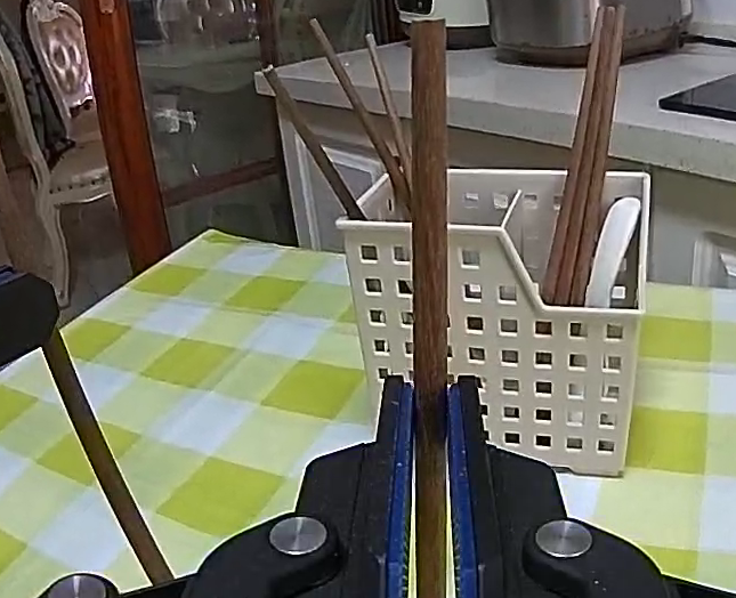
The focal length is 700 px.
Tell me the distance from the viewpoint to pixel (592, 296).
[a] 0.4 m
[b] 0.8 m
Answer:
[a] 0.4 m
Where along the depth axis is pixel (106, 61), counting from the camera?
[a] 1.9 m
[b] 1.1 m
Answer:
[b] 1.1 m
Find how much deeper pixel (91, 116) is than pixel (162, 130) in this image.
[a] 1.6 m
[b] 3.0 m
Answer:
[a] 1.6 m
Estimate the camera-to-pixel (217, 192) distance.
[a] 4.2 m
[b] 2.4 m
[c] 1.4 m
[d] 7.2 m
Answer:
[c] 1.4 m
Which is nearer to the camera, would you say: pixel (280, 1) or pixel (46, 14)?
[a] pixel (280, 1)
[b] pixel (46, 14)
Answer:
[a] pixel (280, 1)
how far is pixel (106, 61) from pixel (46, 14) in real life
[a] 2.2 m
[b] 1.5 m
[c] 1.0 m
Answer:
[a] 2.2 m
